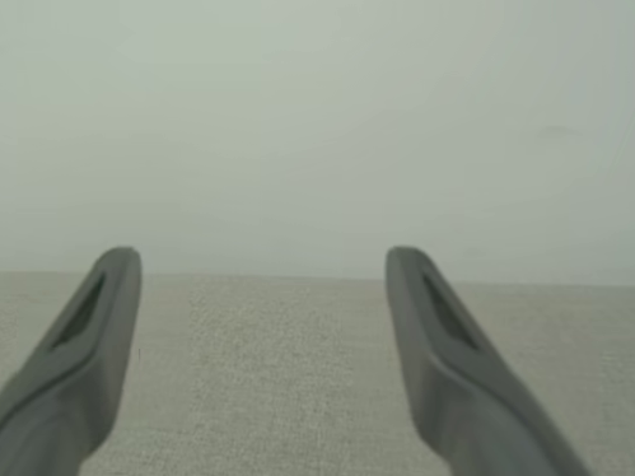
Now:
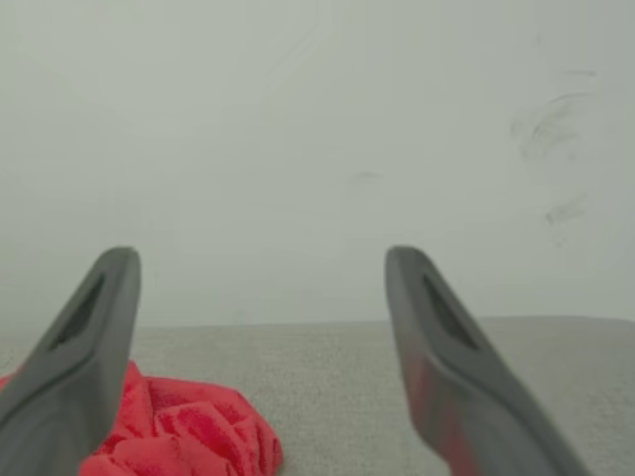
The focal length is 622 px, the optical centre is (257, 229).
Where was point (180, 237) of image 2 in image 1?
[352, 189]
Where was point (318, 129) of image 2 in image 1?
[512, 75]
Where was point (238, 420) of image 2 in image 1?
hidden
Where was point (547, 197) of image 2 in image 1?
out of view
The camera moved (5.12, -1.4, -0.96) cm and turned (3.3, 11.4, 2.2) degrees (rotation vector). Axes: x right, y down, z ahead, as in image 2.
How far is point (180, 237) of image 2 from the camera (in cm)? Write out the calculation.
Match in image 1: (352, 189)
Lens distortion: small
Corrected for the turn = (352, 189) rotated by (-3.3, -11.4, -2.2) degrees = (227, 224)
Shift in x = 227 - 180 = 47 px
Pixels from centre = 227 - 257 = -30 px
Depth = (focal length * move right - pixels from centre * move ahead) / shift = (622 * 5.12 - (-30) * (-0.96)) / 47 = (3184.64 - 28.8) / 47 = 3155.84 / 47 = 67.1 cm
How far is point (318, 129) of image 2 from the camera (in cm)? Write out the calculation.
Match in image 1: (512, 75)
Lens distortion: small
Corrected for the turn = (512, 75) rotated by (-3.3, -11.4, -2.2) degrees = (370, 113)
Shift in x = 370 - 318 = 52 px
Pixels from centre = 370 - 257 = 113 px
Depth = (focal length * move right - pixels from centre * move ahead) / shift = (622 * 5.12 - 113 * (-0.96)) / 52 = (3184.64 - (-108.48)) / 52 = 3293.12 / 52 = 63.3 cm
